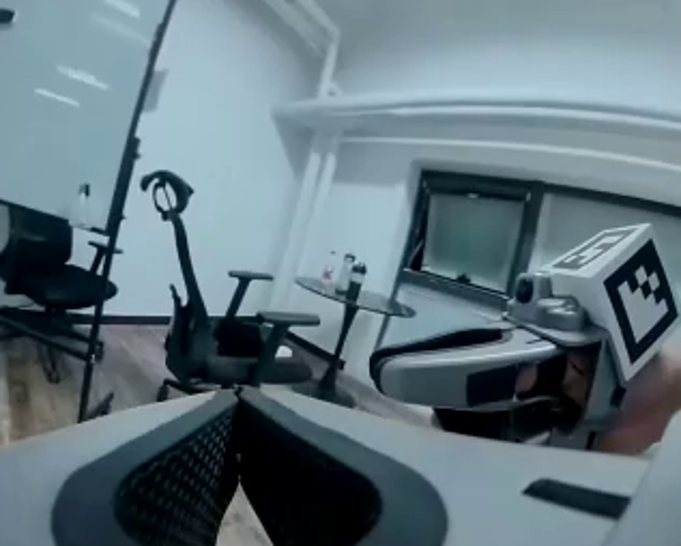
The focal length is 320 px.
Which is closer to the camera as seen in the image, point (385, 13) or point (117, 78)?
point (117, 78)

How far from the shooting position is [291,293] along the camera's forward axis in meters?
3.041

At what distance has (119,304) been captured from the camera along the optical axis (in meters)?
1.931

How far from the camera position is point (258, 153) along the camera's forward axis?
2.594 metres

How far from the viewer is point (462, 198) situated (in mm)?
2667

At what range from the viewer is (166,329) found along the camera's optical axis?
87.23 inches

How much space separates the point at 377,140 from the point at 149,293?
224.6cm

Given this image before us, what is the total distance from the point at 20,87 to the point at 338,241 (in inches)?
98.31

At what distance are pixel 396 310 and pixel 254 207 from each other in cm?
152.3

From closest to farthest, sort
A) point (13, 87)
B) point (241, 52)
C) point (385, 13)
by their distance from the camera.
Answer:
point (13, 87) → point (241, 52) → point (385, 13)

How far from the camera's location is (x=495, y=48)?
7.043ft

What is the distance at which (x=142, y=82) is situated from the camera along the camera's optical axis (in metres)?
0.756

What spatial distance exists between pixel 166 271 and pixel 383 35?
277.2cm

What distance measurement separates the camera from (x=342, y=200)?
286.8 cm

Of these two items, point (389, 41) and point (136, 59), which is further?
point (389, 41)

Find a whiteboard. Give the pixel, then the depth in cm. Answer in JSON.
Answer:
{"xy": [33, 99], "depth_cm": 65.2}

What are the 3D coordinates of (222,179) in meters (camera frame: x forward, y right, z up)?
(2.353, -0.899, 0.736)

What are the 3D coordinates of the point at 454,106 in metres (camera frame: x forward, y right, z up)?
(1.940, 0.759, 0.996)
